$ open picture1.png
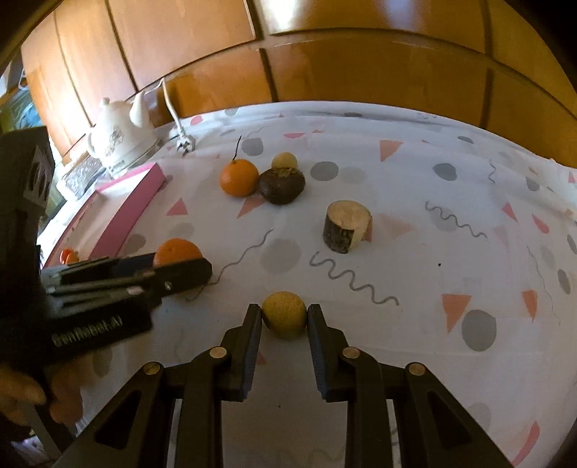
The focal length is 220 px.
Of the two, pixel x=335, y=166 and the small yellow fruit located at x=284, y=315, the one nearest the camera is the small yellow fruit located at x=284, y=315.
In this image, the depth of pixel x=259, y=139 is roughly 250 mm.
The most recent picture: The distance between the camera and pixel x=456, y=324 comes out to 104 mm.
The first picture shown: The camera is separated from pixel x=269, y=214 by 195 mm.
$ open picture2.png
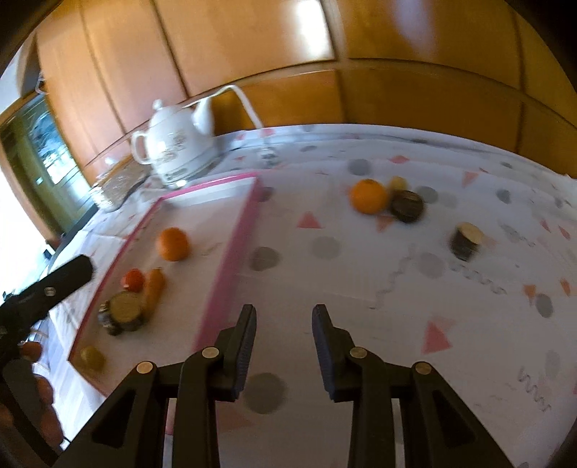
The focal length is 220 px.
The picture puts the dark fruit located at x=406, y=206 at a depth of 204 mm.
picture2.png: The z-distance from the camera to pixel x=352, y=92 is 326 mm.
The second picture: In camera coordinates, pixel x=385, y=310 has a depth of 155 mm.
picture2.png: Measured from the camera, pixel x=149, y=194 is 440 mm away.
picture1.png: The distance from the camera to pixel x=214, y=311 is 142 mm.
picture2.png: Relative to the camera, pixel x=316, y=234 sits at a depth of 223 mm.
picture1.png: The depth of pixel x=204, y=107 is 393 mm.
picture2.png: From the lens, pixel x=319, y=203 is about 253 mm away.
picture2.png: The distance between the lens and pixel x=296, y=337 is 155 mm.
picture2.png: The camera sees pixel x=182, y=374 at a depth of 60 mm.
